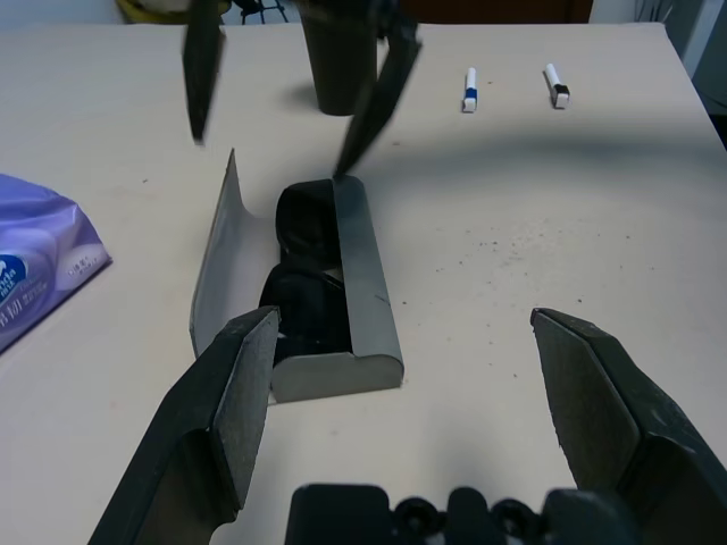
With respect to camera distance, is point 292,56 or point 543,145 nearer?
point 543,145

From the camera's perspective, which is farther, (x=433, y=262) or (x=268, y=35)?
(x=268, y=35)

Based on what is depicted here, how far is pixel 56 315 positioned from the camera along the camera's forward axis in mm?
249

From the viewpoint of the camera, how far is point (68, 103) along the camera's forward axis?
0.529m

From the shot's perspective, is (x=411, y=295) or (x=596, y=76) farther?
(x=596, y=76)

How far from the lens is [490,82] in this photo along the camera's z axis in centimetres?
46.7

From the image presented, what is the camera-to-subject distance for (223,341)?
0.097m

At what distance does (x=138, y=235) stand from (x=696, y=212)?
0.360m

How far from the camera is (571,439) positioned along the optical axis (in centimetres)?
9.6

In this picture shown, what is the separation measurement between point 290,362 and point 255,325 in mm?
84

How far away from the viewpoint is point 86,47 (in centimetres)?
74.9

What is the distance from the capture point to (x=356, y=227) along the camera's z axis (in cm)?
24.7

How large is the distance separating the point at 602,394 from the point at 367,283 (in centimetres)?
13.6

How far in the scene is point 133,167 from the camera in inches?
15.13

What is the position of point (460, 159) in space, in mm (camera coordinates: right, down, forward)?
(74, -91, 347)

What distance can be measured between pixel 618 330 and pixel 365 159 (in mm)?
227

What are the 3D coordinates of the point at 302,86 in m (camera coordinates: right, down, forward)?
(-0.071, -0.215, 0.505)

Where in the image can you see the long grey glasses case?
[375, 295]
